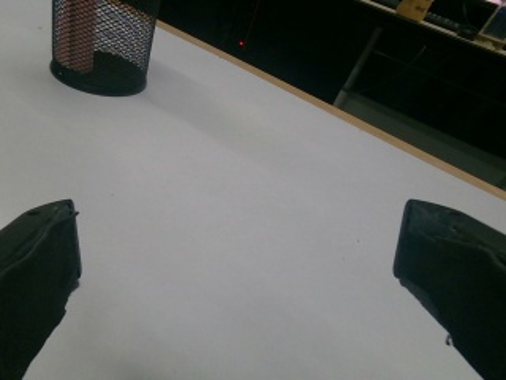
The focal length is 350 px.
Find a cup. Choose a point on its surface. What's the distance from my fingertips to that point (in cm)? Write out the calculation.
Where the fingertips would meet: pixel (235, 209), depth ≈ 11.2 cm
Cup: pixel (103, 41), depth ≈ 25.9 cm
Forward = object depth − fingertip depth = 25.9 − 11.2 = 14.7 cm
Right of the fingertips ≈ -8.8 cm
Down from the fingertips ≈ -11.8 cm
Distance = √(forward² + right² + down²) = √(14.7² + (-8.8)² + (-11.8)²) = 20.8 cm
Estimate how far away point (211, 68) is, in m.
0.41
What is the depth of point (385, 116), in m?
1.56
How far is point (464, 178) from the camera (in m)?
0.40
